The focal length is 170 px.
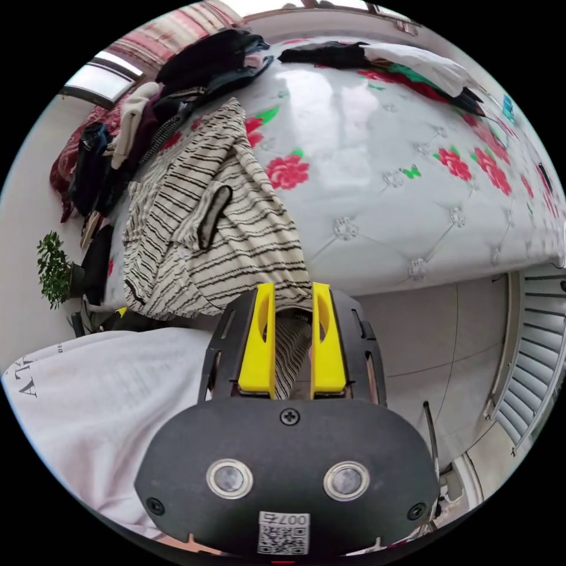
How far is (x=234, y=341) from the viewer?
0.076 m

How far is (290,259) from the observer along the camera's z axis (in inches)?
8.69

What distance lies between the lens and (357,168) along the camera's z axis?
0.193 m

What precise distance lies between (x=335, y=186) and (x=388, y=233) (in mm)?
98

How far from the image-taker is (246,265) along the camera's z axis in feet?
0.764

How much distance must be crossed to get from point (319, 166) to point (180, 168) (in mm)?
296

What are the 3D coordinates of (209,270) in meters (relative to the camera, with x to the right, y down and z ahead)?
(-0.124, -0.029, 0.258)

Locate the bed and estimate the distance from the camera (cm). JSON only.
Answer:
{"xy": [377, 194], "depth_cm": 18.5}

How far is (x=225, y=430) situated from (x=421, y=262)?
0.255 m

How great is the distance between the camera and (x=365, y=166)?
7.45 inches

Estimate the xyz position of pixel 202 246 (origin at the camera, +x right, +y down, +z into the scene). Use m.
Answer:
(-0.134, -0.070, 0.247)

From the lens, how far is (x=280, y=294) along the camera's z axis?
0.766 ft

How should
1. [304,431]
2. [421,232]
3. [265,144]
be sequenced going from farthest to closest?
[265,144] > [421,232] > [304,431]

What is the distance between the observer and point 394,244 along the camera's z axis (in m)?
0.184

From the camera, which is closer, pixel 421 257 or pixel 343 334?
pixel 343 334

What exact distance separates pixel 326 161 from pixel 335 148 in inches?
1.29

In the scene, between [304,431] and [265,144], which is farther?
[265,144]

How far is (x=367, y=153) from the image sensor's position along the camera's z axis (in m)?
0.188
